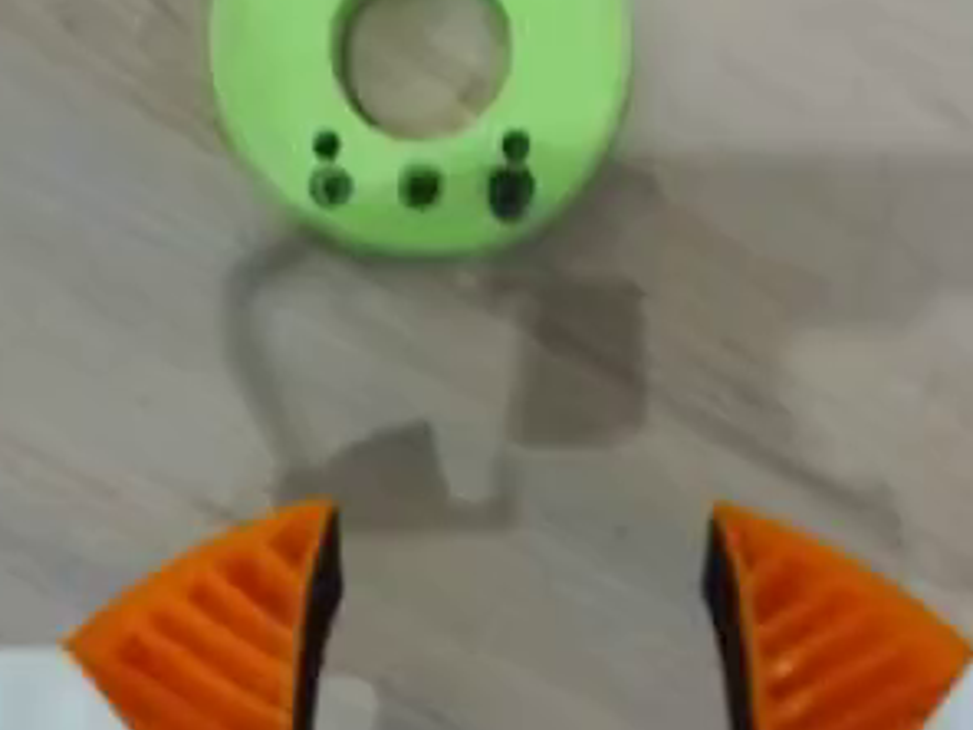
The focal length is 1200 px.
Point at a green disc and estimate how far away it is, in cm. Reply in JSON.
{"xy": [451, 195], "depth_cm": 25.4}
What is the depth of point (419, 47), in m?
0.265
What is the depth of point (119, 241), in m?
0.274
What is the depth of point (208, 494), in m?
0.286
